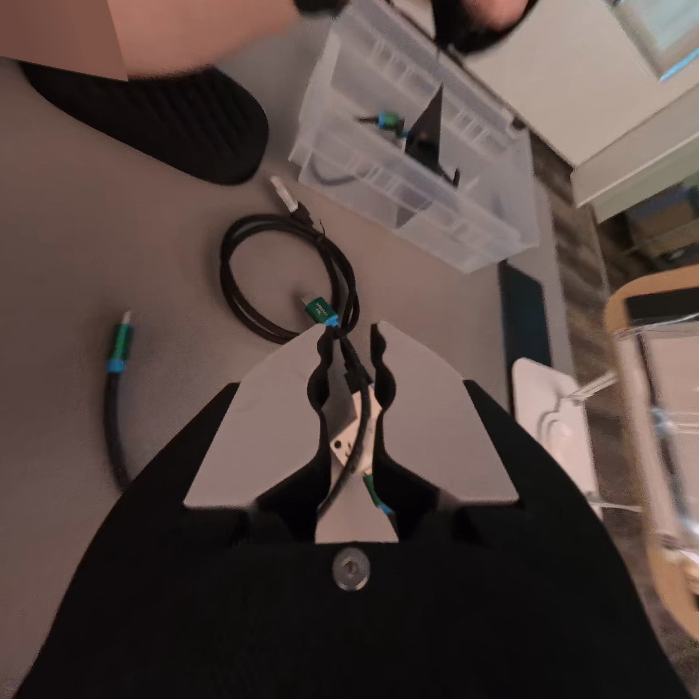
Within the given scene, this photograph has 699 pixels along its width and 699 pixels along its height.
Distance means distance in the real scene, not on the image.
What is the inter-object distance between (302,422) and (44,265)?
0.257 meters

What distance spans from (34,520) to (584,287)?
9.850 ft

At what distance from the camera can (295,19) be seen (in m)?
0.208

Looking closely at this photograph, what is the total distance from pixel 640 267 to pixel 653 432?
395.3cm

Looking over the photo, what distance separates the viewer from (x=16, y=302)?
0.697 ft

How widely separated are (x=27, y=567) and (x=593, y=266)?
10.985 feet

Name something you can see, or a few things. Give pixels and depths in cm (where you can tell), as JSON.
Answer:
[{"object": "grey table", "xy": [100, 255], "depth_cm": 24.3}, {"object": "white plate", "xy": [551, 419], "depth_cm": 44.8}, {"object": "clear box", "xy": [411, 165]}, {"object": "black coil", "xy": [239, 280]}, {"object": "silver-tipped plug", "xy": [282, 191], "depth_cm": 32.1}, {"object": "green plug", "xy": [389, 122], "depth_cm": 42.8}]

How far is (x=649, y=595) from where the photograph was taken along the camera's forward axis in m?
1.673

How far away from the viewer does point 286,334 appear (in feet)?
0.888

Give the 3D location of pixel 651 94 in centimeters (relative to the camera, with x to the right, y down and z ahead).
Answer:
(225.6, -190.5, 230.0)

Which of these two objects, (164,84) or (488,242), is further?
(488,242)

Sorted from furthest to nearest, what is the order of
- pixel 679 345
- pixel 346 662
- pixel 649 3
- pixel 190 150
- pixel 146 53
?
pixel 649 3 > pixel 679 345 > pixel 190 150 > pixel 146 53 > pixel 346 662

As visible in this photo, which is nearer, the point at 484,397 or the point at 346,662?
the point at 346,662

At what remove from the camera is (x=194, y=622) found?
0.045 meters

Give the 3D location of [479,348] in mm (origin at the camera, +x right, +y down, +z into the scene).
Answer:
(177, -2, 427)

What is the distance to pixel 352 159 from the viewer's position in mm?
312

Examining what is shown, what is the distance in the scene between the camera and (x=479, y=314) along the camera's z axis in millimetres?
447

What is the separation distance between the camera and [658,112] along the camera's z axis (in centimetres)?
237.6
